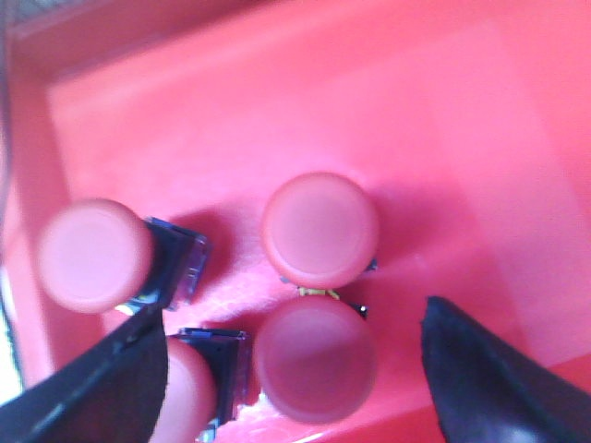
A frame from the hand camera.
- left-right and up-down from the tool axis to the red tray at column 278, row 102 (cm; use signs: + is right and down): [-1.1, -4.1]
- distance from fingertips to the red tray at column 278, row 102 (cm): 14.7
